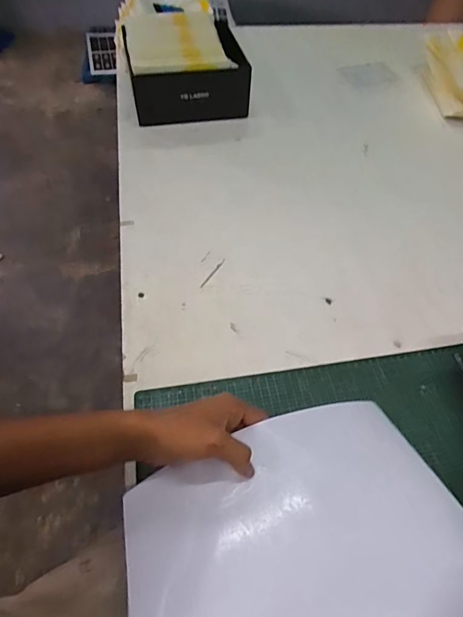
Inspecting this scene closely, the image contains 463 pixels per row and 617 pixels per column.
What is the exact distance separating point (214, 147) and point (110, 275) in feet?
2.72

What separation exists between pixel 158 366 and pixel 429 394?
1.110 feet

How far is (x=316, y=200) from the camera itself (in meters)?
0.72

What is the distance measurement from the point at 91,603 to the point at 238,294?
396mm

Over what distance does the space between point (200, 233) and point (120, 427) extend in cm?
36.5

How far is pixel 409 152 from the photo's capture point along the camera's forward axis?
2.624 ft

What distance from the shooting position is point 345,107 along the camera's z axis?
838mm

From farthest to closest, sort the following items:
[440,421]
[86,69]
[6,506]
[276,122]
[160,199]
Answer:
[86,69] > [6,506] > [276,122] > [160,199] > [440,421]

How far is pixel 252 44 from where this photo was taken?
998mm

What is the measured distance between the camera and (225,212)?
704mm

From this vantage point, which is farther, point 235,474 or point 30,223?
point 30,223

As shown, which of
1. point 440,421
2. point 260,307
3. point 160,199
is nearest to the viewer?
point 440,421

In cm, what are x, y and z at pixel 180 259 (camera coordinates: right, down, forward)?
(-7.8, -7.5, 64.1)

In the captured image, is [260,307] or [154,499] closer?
[154,499]

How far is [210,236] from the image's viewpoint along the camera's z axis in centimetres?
66.8

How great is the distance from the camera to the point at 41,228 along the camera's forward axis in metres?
1.62

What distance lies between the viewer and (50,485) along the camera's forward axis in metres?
1.19

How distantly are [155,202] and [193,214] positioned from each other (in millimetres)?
73

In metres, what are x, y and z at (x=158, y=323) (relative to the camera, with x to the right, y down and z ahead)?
(-0.097, 0.019, 0.571)

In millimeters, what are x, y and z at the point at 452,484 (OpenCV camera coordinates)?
(247, 196, 475)

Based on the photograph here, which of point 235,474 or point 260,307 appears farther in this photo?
point 260,307

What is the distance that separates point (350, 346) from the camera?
0.56m

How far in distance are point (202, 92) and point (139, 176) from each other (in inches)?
7.74
